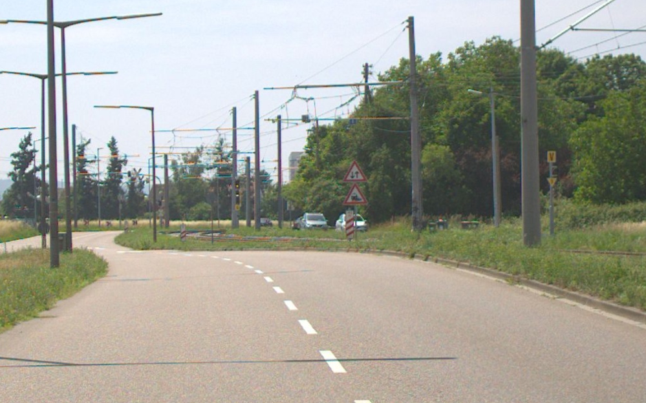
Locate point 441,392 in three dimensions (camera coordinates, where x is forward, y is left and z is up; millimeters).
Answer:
(17703, -942, -1513)

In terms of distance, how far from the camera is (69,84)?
5362 centimetres

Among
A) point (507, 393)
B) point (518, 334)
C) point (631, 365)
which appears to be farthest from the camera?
point (518, 334)

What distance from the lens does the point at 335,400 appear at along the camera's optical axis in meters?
17.2

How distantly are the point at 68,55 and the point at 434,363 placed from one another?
34052 mm

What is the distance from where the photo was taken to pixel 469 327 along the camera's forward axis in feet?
84.7

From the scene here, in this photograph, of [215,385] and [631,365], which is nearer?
[215,385]

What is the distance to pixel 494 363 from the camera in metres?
20.6

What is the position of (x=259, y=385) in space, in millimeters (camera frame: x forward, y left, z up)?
(18635, 532, -1540)

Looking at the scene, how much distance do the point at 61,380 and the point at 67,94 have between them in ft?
113

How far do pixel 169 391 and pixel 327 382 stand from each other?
1.58m

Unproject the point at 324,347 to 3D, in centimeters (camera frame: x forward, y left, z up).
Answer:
(2328, -2, -152)

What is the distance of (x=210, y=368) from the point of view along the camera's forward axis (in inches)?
797

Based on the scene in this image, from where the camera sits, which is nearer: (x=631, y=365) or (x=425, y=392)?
(x=425, y=392)

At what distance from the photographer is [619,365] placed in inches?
805

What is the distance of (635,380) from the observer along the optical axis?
744 inches

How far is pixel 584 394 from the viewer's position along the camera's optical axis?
17.5m

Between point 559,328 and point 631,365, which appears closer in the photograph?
point 631,365

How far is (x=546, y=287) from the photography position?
114ft

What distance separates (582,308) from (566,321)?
2564 millimetres

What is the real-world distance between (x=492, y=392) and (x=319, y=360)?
3888mm

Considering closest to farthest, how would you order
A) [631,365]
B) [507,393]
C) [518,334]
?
[507,393] → [631,365] → [518,334]

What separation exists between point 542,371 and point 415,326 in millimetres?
6582
